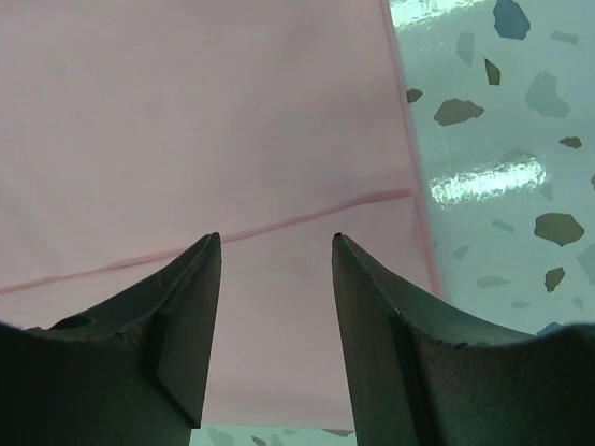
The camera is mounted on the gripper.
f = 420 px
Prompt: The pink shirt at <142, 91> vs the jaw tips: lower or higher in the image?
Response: higher

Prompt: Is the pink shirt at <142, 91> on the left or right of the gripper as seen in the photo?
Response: left

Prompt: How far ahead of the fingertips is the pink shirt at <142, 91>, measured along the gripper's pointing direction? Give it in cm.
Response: 10.7

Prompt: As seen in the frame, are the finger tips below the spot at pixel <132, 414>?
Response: no

